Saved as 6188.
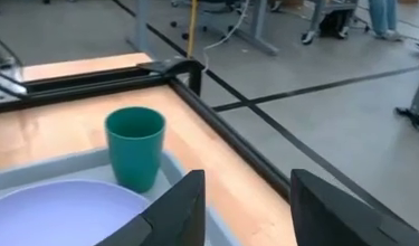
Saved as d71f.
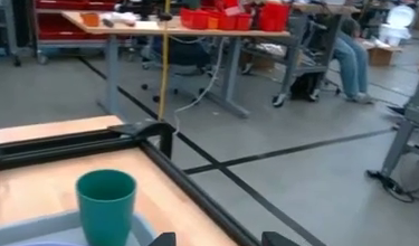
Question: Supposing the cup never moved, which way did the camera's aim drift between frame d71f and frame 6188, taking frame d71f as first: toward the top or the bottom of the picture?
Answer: The bottom.

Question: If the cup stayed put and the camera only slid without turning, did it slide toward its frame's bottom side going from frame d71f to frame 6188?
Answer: Yes.

